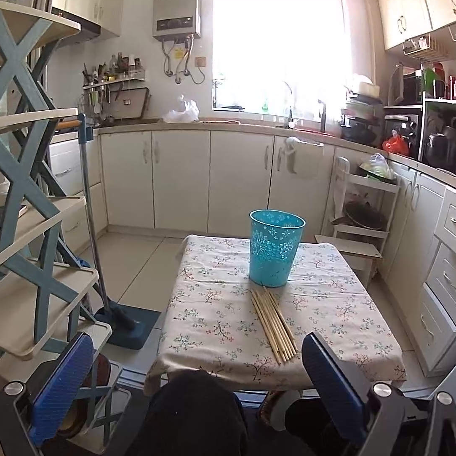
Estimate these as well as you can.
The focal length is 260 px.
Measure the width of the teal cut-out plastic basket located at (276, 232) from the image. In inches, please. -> around 4.3 inches
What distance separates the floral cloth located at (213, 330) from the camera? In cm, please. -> around 48.7 centimeters
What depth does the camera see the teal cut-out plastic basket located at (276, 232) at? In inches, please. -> around 21.1 inches
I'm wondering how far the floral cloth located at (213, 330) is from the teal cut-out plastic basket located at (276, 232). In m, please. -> around 0.245 meters
